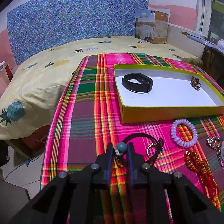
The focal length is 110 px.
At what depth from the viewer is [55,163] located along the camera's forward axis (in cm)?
10.8

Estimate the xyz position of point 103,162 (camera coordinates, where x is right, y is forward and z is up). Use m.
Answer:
(-0.007, 0.080, -0.041)

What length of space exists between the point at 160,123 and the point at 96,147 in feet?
0.331

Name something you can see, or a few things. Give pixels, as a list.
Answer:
- black cord bracelet (140, 137)
- cardboard box (153, 26)

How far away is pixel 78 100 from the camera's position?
0.187m

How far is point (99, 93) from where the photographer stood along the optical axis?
20.1 cm

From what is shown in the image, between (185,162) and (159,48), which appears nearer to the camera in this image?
(185,162)

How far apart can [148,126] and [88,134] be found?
0.087m

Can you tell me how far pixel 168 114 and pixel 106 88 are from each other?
5.10 inches

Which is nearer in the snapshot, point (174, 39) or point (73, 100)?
point (73, 100)

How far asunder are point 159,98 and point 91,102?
0.129 m

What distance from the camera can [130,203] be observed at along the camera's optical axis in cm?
7.9

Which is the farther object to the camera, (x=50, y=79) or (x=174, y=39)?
(x=174, y=39)

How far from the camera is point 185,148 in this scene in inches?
4.67

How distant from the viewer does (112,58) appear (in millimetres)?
349

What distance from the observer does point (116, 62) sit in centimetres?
31.8

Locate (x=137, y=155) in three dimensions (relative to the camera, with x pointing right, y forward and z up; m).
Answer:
(0.023, 0.088, -0.040)

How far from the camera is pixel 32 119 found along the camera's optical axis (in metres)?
0.398
